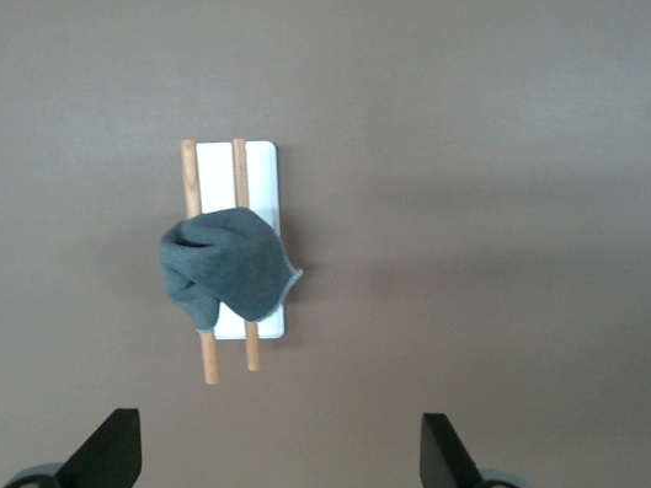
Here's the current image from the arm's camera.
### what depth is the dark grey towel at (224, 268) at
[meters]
0.415

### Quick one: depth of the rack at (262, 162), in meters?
0.552

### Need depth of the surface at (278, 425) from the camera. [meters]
0.620

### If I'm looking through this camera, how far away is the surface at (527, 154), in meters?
0.562

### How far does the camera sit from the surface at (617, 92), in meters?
0.551

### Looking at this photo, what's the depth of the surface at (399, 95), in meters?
0.548

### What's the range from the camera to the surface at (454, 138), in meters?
0.557

